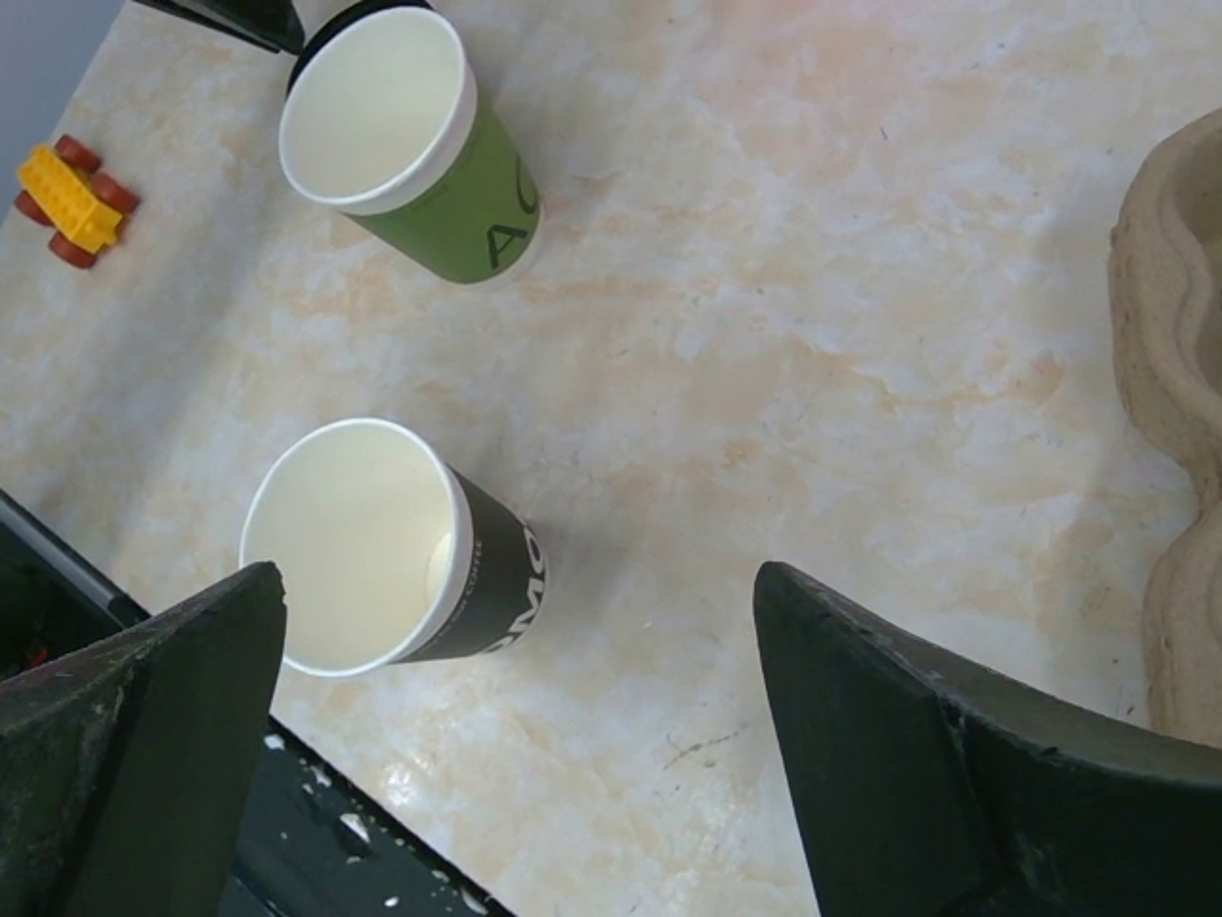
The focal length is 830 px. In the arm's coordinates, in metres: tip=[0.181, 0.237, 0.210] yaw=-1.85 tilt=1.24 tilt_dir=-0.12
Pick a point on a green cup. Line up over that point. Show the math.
Green cup: pixel (413, 100)
Where the gripper would land: (738, 673)
Error right in the image ≈ -0.106 m
Error up in the image ≈ 0.242 m
Image right, in the arm's axes = (cos(yaw), sin(yaw)) = (cos(-1.85), sin(-1.85)) = (-0.276, -0.961)
Image up, in the arm's axes = (-sin(yaw), cos(yaw)) = (0.961, -0.276)
Move = error right × image right + error up × image up = -0.106 × (-0.276, -0.961) + 0.242 × (0.961, -0.276) = (0.262, 0.035) m
Goal = tip + move = (0.181, 0.237) + (0.262, 0.035) = (0.443, 0.272) m
Distance to move = √(0.262² + 0.035²) = 0.264 m
Lined up already (within 0.02 m)? 0.264 ≥ 0.02, so no
